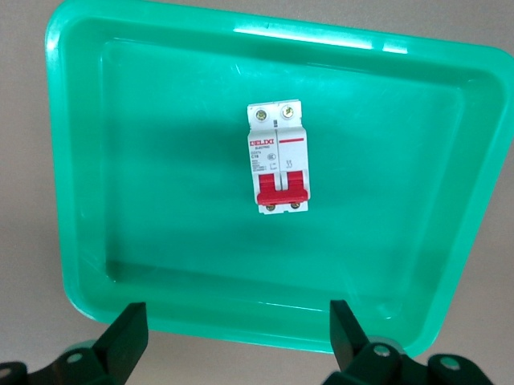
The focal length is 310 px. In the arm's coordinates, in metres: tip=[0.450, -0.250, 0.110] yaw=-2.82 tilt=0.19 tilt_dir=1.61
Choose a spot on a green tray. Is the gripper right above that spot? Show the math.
Green tray: at (154, 82)
Spot straight below the gripper: (252, 223)
Error right in the image ≈ -0.074 m
Error up in the image ≈ 0.119 m
Image right, in the arm's axes = (cos(yaw), sin(yaw)) = (cos(-2.82), sin(-2.82)) = (-0.949, -0.316)
Image up, in the arm's axes = (-sin(yaw), cos(yaw)) = (0.316, -0.949)
Move = error right × image right + error up × image up = -0.074 × (-0.949, -0.316) + 0.119 × (0.316, -0.949) = (0.108, -0.090) m
Target = tip + move = (0.450, -0.250) + (0.108, -0.090) = (0.558, -0.340) m
Length of the move = √(0.108² + (-0.090)²) = 0.141 m
Lined up (within 0.02 m)? 0.141 ≥ 0.02, so no
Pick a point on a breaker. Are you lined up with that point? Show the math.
Breaker: at (277, 136)
Spot straight below the gripper: (252, 223)
Error right in the image ≈ 0.020 m
Error up in the image ≈ 0.083 m
Image right, in the arm's axes = (cos(yaw), sin(yaw)) = (cos(-2.82), sin(-2.82)) = (-0.949, -0.316)
Image up, in the arm's axes = (-sin(yaw), cos(yaw)) = (0.316, -0.949)
Move = error right × image right + error up × image up = 0.020 × (-0.949, -0.316) + 0.083 × (0.316, -0.949) = (0.007, -0.085) m
Target = tip + move = (0.450, -0.250) + (0.007, -0.085) = (0.457, -0.335) m
Length of the move = √(0.007² + (-0.085)²) = 0.085 m
Lined up (within 0.02 m)? 0.085 ≥ 0.02, so no
